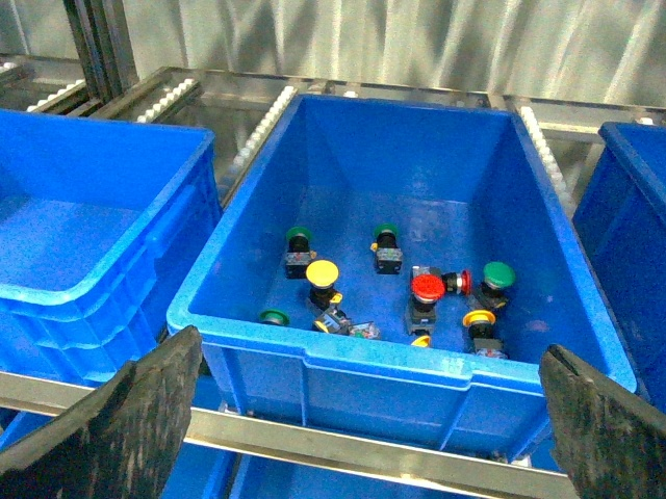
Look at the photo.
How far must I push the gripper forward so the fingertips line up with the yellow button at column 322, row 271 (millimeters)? Looks like 376mm.
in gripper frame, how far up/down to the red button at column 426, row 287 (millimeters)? Shift 225mm down.
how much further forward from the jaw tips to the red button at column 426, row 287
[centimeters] About 35.2cm along the axis.
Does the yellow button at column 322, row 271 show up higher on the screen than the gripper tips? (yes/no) Yes.
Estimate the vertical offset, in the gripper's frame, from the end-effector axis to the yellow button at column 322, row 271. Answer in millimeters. It's 217mm down in the gripper's frame.
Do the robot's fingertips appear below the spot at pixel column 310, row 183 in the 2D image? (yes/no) Yes.
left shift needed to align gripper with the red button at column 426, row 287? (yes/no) no
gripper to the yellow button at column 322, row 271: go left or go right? That's left.
